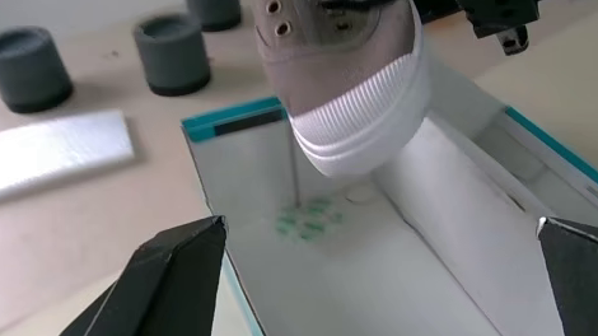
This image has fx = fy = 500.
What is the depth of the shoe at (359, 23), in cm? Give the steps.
True size ≈ 7.2 cm
Edges: (259, 48), (416, 10)
Size in the image = √((416 - 259)² + (48 - 10)²) = 162 px
Depth = focal length · true size / size in the image = 500 · 7.2 / 162 = 22.2 cm
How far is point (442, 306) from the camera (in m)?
0.286
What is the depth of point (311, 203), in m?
0.351
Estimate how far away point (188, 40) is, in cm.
44.3
